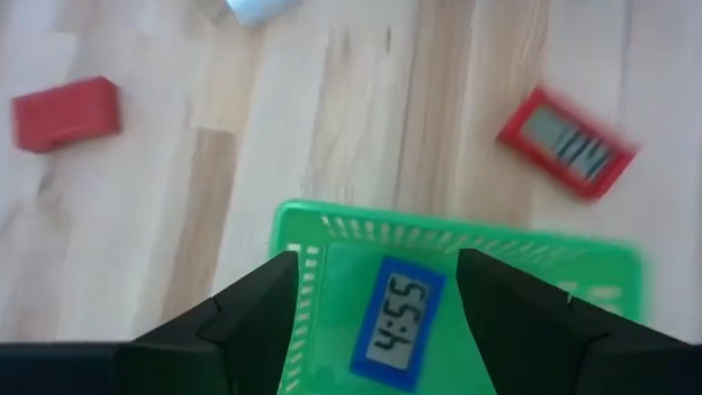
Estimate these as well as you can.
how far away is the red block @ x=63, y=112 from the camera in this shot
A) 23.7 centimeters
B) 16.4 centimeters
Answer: A
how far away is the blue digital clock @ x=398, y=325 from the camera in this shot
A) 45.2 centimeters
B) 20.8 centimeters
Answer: B
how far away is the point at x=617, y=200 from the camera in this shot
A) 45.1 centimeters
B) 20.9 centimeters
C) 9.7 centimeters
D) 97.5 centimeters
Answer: B
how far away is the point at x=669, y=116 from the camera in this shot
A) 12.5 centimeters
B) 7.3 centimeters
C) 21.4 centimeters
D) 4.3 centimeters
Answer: C
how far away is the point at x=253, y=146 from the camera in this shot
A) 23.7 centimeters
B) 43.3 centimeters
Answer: A
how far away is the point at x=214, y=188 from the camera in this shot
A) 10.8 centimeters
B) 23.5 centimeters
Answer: B
